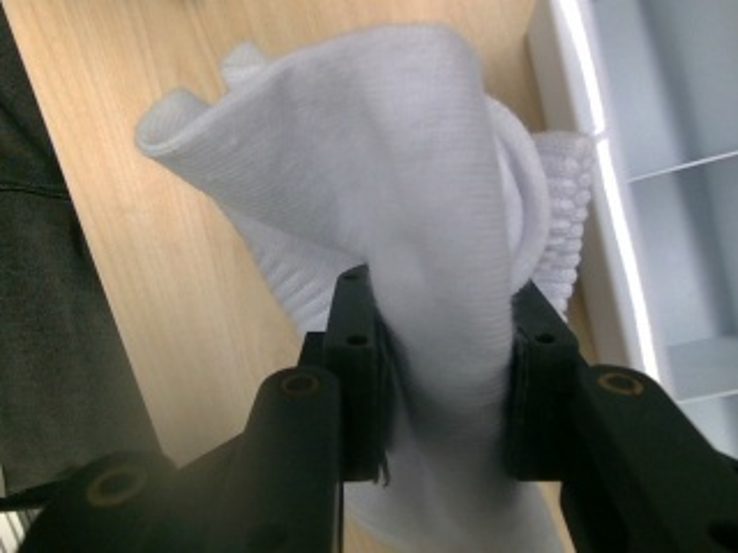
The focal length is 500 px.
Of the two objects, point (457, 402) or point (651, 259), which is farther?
point (651, 259)

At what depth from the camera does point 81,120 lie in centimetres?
23.2

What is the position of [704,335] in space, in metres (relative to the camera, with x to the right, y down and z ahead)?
(0.144, 0.025, 0.210)

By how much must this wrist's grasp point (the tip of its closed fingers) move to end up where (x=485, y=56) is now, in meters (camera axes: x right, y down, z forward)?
(0.036, -0.098, 0.094)

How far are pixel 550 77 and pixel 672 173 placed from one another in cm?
7.0

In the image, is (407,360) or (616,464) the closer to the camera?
(616,464)

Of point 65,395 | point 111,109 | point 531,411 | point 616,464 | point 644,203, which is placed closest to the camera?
point 616,464

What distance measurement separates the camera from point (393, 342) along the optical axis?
0.092 meters

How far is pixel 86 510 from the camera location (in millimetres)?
54

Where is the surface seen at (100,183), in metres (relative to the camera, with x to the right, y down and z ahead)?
(-0.124, -0.043, 0.235)

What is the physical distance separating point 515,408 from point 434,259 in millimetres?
28

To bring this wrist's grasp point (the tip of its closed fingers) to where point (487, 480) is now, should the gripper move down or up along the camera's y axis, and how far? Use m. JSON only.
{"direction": "down", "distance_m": 0.031}

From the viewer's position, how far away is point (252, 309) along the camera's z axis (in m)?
0.233

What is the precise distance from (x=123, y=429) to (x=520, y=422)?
307mm

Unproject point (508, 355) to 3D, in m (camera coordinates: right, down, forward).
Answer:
(0.023, 0.013, 0.083)

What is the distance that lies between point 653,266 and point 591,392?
167mm

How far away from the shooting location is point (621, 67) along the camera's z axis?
20.0 cm

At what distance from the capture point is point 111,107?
0.231 m

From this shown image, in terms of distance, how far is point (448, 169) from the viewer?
80mm

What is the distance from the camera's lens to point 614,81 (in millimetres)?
201

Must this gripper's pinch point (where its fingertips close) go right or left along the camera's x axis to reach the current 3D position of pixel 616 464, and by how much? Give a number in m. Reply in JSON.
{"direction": "right", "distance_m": 0.017}

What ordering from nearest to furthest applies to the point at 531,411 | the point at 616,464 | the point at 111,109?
1. the point at 616,464
2. the point at 531,411
3. the point at 111,109

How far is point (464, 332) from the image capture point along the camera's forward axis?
8.3 cm

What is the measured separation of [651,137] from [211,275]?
0.200m

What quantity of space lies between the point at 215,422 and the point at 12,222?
0.628 ft

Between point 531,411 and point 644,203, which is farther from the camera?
point 644,203

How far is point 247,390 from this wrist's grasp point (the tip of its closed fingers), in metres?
0.152
